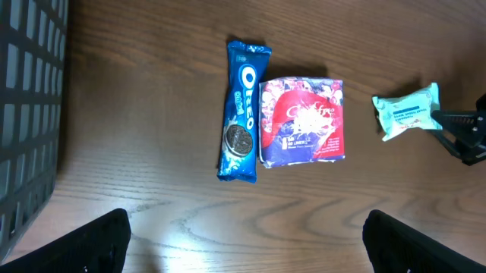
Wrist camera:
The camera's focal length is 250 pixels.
Depth-wise, along the approach, the red-and-purple packet at column 301, row 101 lies in front of the fingers by two hundred fifty-four millimetres.
Laterally, the red-and-purple packet at column 301, row 101 lies away from the gripper tips by seventy-seven millimetres to the right.
